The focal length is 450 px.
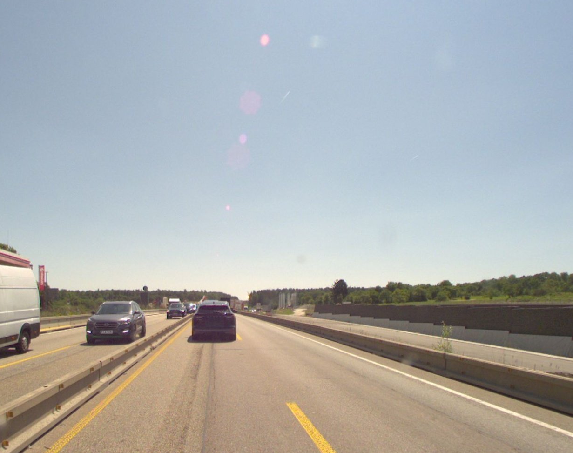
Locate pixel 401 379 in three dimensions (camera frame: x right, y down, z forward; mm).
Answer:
(2270, 3089, 9412)

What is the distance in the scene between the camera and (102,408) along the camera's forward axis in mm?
5927

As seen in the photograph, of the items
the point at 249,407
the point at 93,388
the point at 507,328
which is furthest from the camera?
the point at 507,328

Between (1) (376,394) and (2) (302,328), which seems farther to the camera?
(2) (302,328)

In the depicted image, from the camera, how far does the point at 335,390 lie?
25.2 feet

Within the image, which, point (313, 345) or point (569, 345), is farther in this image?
point (569, 345)

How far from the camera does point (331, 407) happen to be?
21.4 feet

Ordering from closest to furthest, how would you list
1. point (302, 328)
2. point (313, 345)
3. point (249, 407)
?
point (249, 407)
point (313, 345)
point (302, 328)

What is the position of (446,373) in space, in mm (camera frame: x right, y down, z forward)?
(3371, 3190, 10220)

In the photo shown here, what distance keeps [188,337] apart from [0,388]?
1210cm

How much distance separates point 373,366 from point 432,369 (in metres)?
1.29

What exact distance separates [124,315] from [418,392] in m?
12.7

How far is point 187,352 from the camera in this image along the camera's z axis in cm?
1307

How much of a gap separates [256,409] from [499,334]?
6362 cm

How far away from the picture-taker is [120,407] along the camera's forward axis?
19.5 feet

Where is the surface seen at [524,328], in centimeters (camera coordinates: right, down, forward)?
(2758, 1238, 5853)

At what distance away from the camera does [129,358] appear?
10.1 metres

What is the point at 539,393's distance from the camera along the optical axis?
7679 mm

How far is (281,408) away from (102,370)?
3.57 m

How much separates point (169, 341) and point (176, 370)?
8.16m

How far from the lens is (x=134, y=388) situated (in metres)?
7.38

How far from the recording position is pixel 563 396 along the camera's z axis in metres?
7.18

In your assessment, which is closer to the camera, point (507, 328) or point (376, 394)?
point (376, 394)
